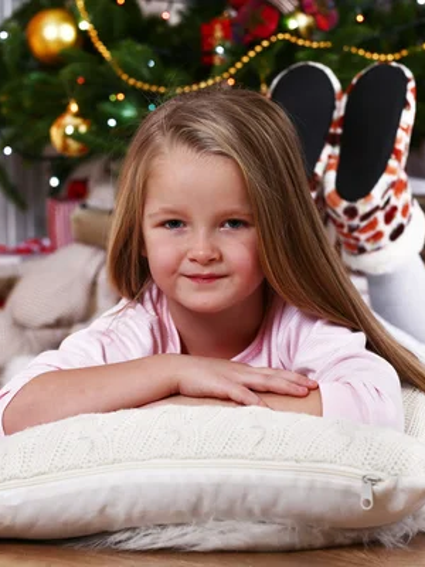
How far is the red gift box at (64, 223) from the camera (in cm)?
248.2
